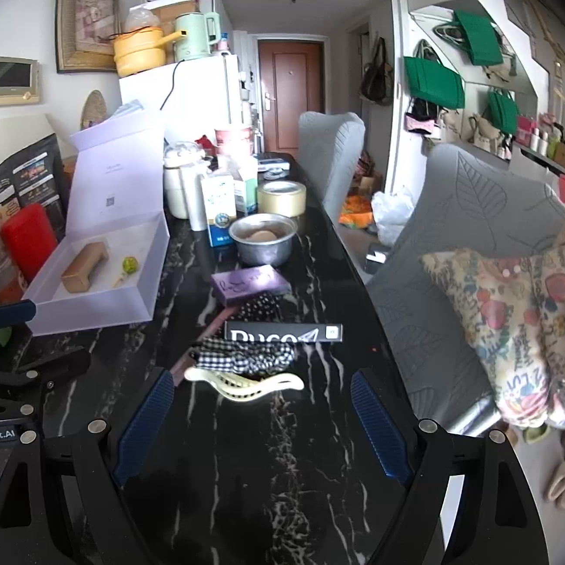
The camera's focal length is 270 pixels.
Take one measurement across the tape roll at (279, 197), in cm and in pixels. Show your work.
Real span ≈ 9.9 cm
Edges: (257, 197), (305, 199)
Span in pixels = √((305 - 257)² + (199 - 197)²) = 48 px
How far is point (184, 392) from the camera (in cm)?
25.0
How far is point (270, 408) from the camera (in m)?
0.235
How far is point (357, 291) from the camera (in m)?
0.351
